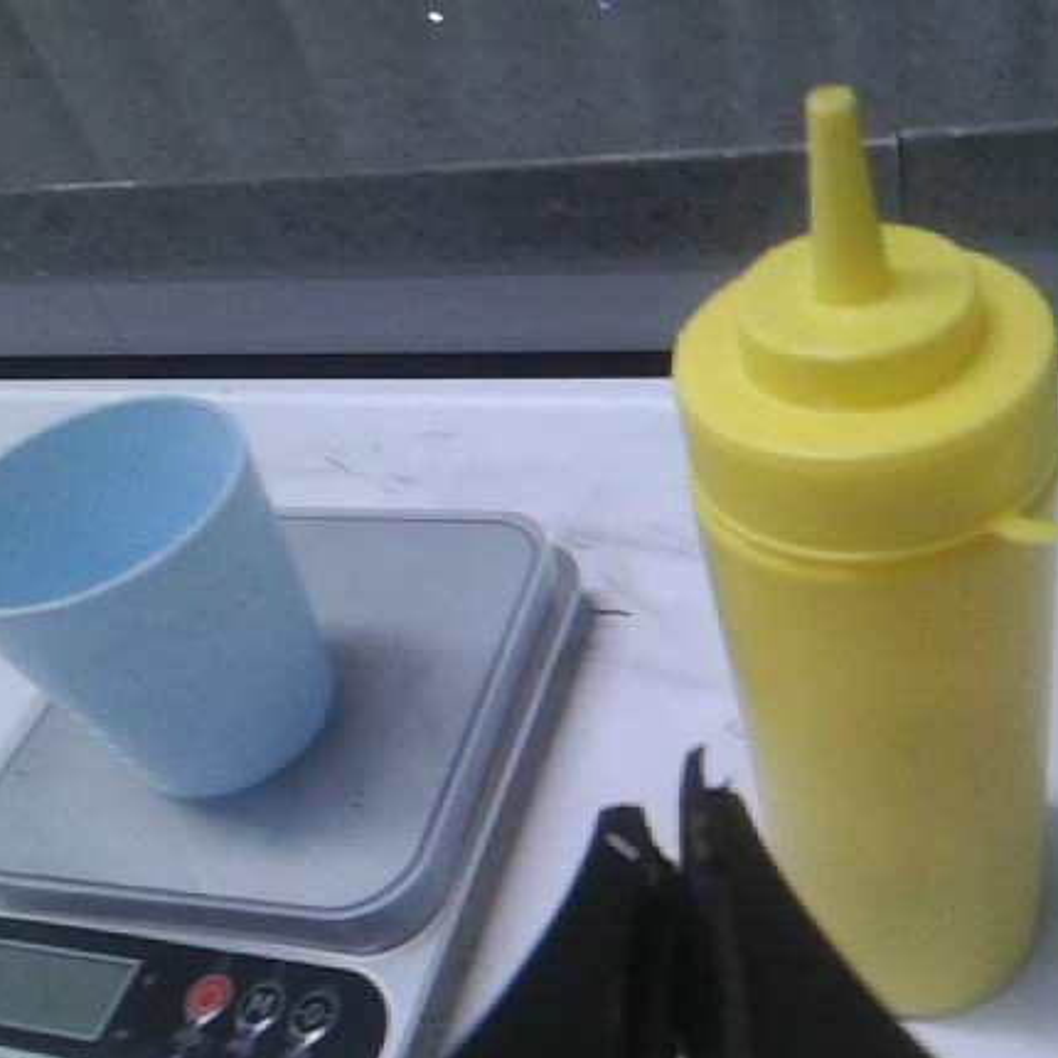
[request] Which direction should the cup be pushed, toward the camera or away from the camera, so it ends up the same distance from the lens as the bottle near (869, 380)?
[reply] toward the camera
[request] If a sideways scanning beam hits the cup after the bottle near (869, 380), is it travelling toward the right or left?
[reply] left
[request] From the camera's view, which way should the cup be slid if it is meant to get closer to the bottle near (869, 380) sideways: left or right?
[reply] right
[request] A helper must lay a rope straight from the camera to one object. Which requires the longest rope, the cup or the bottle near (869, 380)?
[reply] the cup
